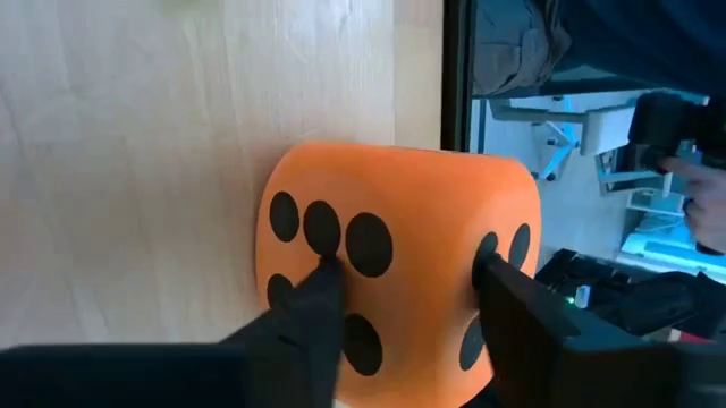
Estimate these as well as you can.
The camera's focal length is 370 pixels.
Q1. Which one is more in the foreground, the die at (397, 215) or pixel (416, 25)? Answer in JSON.
A1. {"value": "die at (397, 215)"}

Q2. Let me know the depth of pixel (465, 306). In cm, please. Answer in JSON.
A2. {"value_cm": 9.2}

Q3. Please tell me the depth of pixel (425, 98) as seen from the camera. In cm, please. Answer in JSON.
A3. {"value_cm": 22.0}

Q4. Tell me the distance between the camera and pixel (533, 305). In cm, please. Answer in JSON.
A4. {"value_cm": 7.4}

Q5. Please tell me the depth of pixel (262, 146) as seen from the camera. In cm, please. Answer in JSON.
A5. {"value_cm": 14.4}

